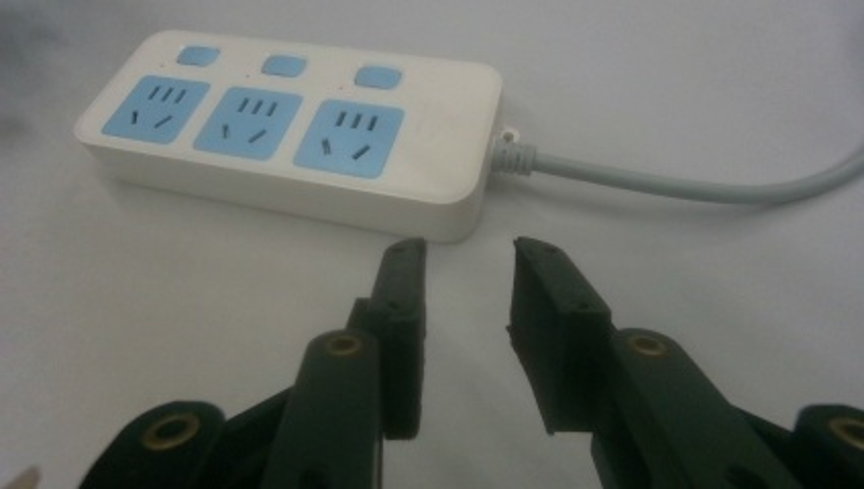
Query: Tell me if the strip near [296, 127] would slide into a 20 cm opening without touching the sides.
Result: Yes
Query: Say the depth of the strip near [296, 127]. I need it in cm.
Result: 16.9 cm
